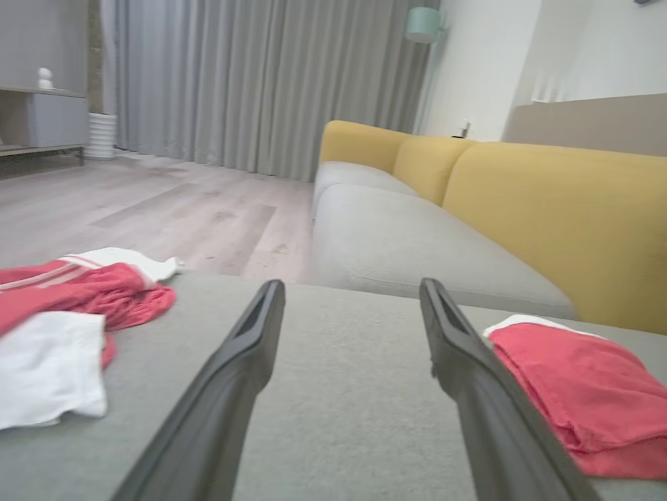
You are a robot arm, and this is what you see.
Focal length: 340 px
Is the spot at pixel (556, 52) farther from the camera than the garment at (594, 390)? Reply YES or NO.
YES.
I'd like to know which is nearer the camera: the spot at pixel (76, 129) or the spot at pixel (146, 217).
The closer one is the spot at pixel (146, 217).
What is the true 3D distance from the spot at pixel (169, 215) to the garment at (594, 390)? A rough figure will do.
Around 7 feet.
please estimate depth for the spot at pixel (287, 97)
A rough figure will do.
It's 12 feet away.
